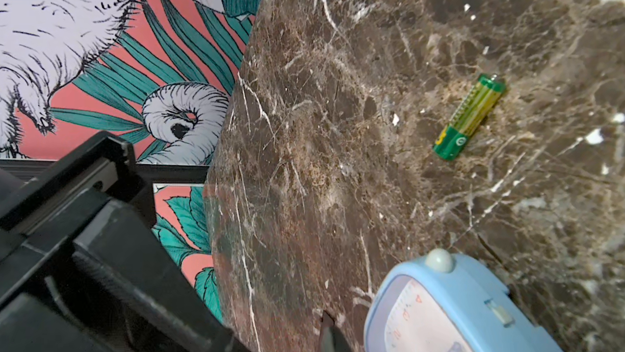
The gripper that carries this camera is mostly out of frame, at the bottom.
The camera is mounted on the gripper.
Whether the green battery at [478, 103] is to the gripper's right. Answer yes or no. Yes.
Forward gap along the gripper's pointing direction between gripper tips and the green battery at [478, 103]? 11.1 centimetres.
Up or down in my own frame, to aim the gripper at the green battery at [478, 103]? Up.
